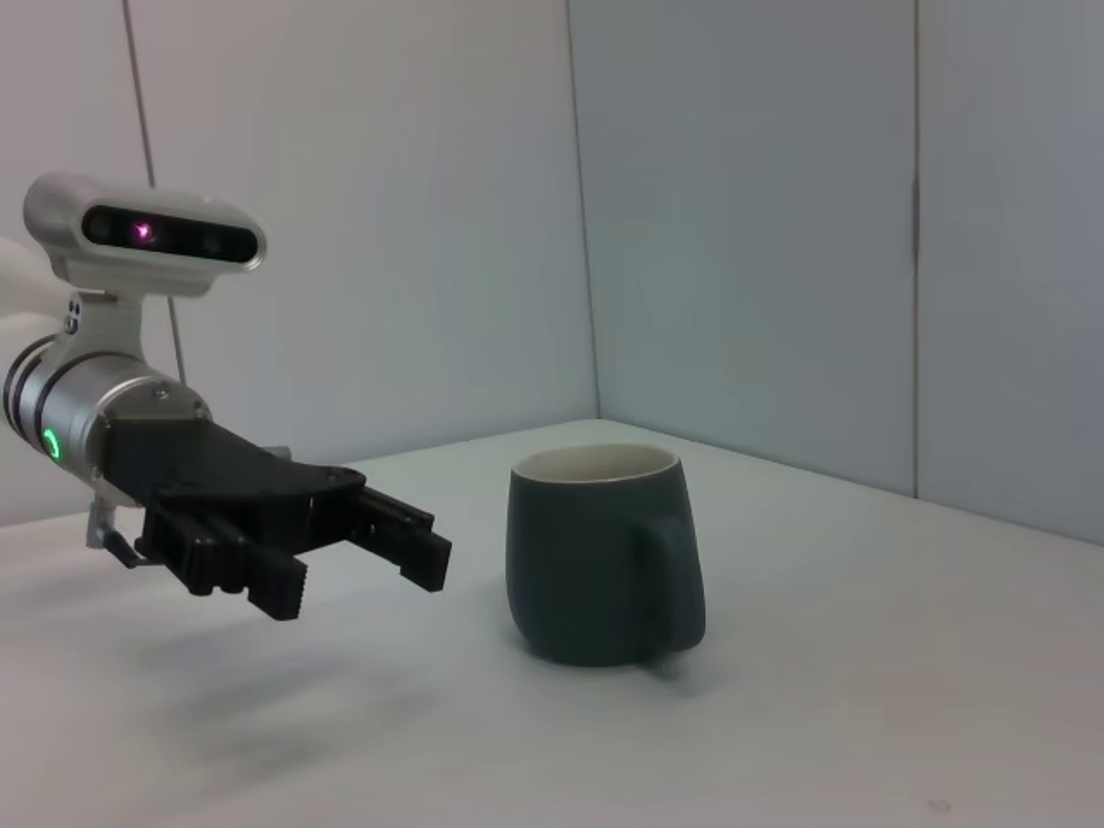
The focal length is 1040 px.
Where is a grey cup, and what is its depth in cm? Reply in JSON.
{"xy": [601, 552], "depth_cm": 46.7}
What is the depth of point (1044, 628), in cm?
49.7
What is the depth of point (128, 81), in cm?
81.7
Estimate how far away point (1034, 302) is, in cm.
60.5
